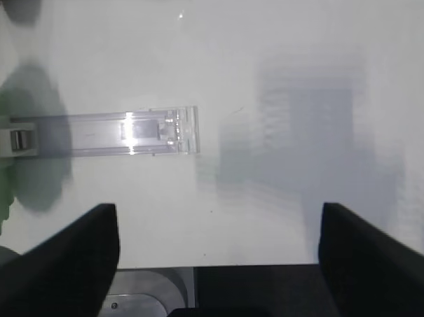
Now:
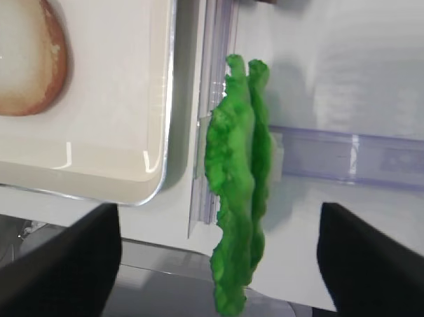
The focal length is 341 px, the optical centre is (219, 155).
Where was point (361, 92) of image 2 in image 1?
[93, 81]
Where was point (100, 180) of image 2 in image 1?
out of view
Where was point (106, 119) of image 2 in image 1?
out of view
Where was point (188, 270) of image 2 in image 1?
hidden
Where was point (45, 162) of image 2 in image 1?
out of view
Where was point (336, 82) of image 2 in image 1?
[73, 76]
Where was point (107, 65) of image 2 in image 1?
out of view
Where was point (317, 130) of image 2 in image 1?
[67, 116]
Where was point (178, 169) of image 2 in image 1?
out of view
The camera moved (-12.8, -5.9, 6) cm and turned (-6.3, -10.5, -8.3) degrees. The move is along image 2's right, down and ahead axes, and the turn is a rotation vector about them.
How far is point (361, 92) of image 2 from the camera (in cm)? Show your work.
In image 1: (93, 81)
Lens distortion: small
With the camera's turn undone = (93, 81) rotated by (6.3, 10.5, 8.3) degrees = (171, 32)
Parallax in x = 171 − 361 = -190 px
Pixels from centre = 171 − 219 = -48 px
Depth = (focal length × move right − pixels from centre × move ahead) ÷ parallax = (341 × (-12.8) − (-48) × 6) ÷ (-190) = (-4364.8 − (-288)) ÷ (-190) = -4076.8 ÷ (-190) = 21.5 cm
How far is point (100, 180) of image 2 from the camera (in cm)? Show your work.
In image 1: out of view, so can't triangulate
Estimated depth ≈ 25.8 cm
